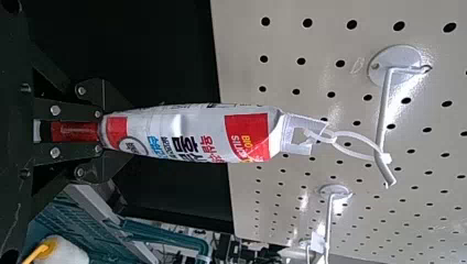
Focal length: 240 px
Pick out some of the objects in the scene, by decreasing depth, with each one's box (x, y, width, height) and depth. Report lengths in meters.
1. teal plastic basket: [30, 193, 112, 71]; 0.297 m
2. white metal hook: [319, 185, 33, 79]; 0.293 m
3. white perforated pegboard: [211, 0, 256, 263]; 0.182 m
4. white metal hook: [368, 45, 64, 143]; 0.170 m

